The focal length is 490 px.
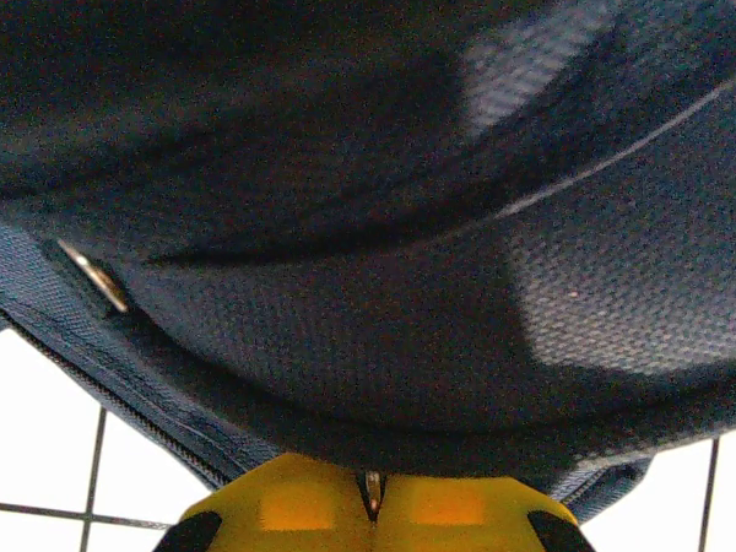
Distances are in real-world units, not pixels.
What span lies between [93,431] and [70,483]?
27 mm

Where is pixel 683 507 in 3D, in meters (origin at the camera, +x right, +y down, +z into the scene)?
(0.157, 0.115, 0.238)

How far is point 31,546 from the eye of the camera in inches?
8.74

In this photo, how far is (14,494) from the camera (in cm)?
22.2

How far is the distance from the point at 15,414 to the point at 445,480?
236mm

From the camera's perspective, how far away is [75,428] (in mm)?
224

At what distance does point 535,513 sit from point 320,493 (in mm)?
30

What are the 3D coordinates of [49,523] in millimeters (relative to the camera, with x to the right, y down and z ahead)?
(-151, 117, 223)

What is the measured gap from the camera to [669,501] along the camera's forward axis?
0.781ft

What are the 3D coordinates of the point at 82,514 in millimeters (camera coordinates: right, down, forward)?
(-135, 113, 223)

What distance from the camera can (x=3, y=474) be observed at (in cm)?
22.2

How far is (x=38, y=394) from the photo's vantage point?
223 mm

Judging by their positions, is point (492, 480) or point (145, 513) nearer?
point (492, 480)

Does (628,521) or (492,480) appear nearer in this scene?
(492,480)

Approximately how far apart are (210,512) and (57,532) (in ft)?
0.73

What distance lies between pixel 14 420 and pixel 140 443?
0.197 ft

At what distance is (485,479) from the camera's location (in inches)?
2.73

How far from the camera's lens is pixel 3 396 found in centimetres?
22.2

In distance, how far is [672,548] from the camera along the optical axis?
9.36 inches

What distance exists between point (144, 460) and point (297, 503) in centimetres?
19.1

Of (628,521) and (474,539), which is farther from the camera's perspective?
(628,521)
